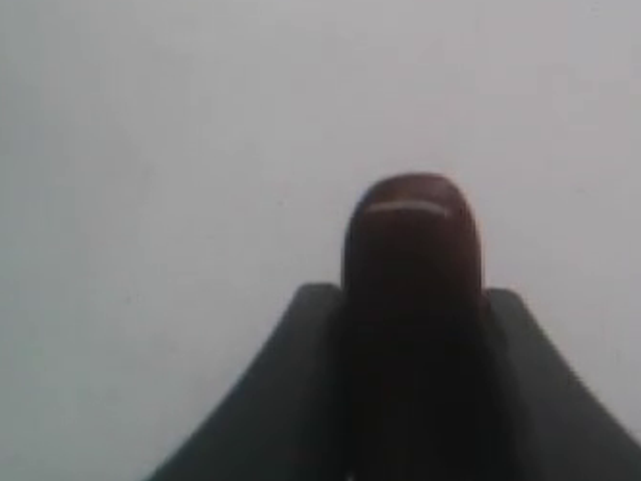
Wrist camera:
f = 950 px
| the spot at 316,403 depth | 3.9 inches |
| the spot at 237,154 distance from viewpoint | 10.9 inches |
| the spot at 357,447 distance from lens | 4.7 inches |
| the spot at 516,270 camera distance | 11.9 inches |
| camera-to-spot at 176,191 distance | 10.7 inches |
